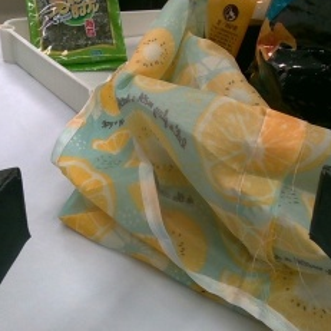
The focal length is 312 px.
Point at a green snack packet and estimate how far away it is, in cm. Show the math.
Location: (73, 23)
Endpoints: (29, 29), (122, 29)
Size in the image = 122 - 29 = 93 px
Physical size ~ 10.7 cm
Distance from the camera = focal length * physical size / size in the image = 312 * 10.7 / 93 = 35.9 cm
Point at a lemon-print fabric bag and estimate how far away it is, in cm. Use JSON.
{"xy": [205, 165], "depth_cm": 13.6}
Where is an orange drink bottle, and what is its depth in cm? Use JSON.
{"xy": [235, 15], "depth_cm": 21.0}
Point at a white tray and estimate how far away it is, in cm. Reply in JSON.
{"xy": [40, 66], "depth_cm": 30.5}
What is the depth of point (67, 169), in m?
0.18
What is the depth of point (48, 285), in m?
0.16
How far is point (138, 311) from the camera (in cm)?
16.0
